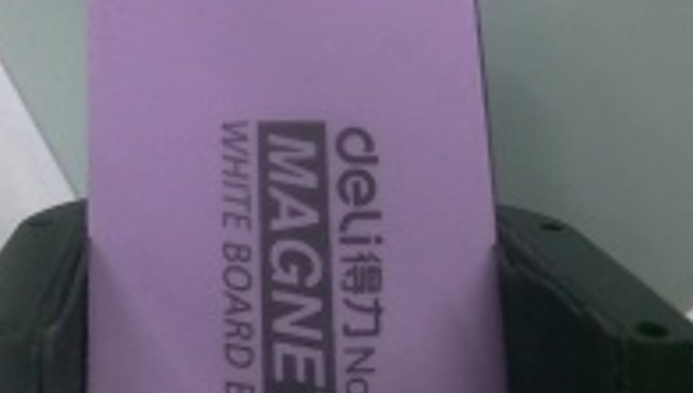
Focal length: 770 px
distance from camera to the spot at (266,185) (centimetres) = 8.9
the eraser at (284,228) distance to camera (centimetres) = 8.9
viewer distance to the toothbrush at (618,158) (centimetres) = no toothbrush in view
